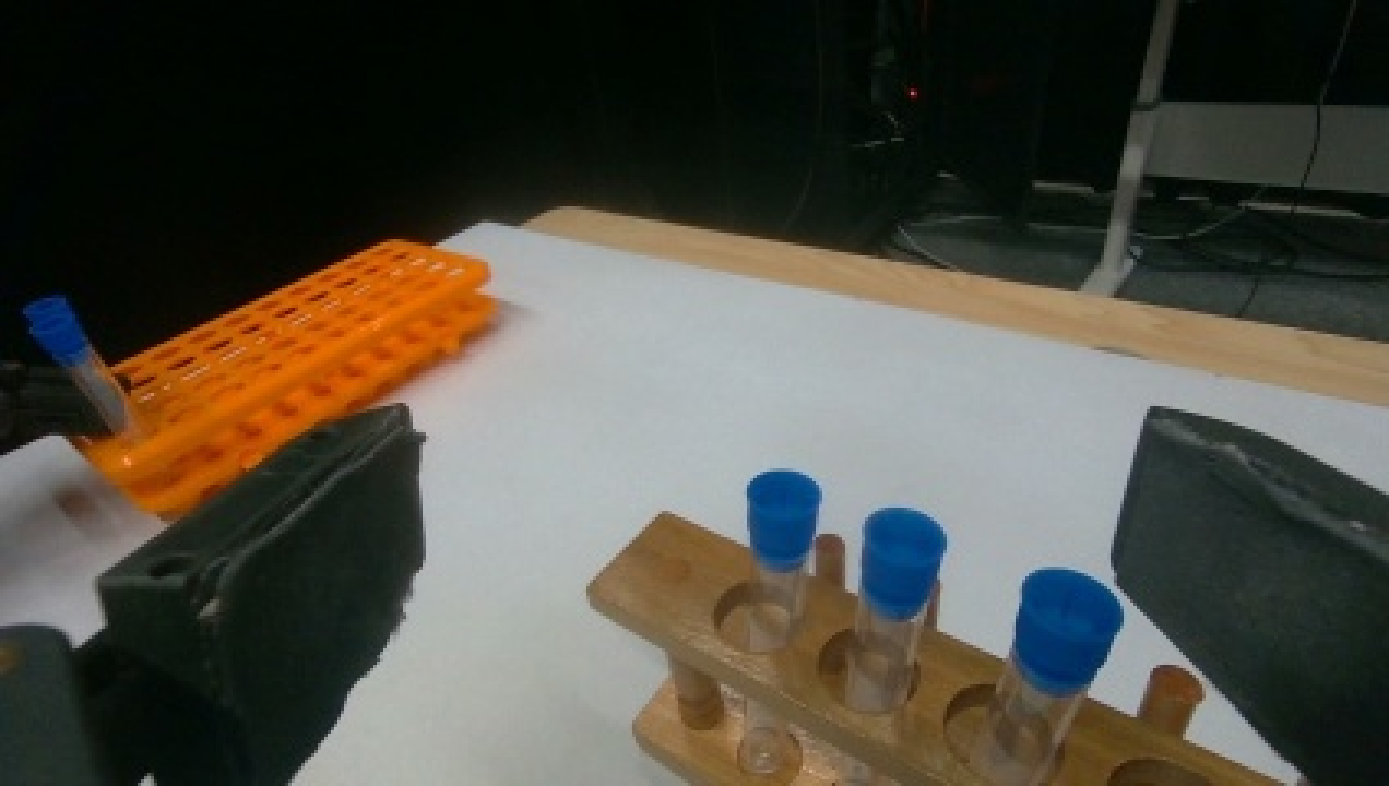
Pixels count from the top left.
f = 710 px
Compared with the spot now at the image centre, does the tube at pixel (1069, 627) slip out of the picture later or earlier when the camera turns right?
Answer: Later.
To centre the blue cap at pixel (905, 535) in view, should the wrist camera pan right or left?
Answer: Right.
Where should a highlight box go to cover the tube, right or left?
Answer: Right.
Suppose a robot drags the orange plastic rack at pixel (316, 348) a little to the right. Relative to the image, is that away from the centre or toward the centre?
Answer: Toward the centre.
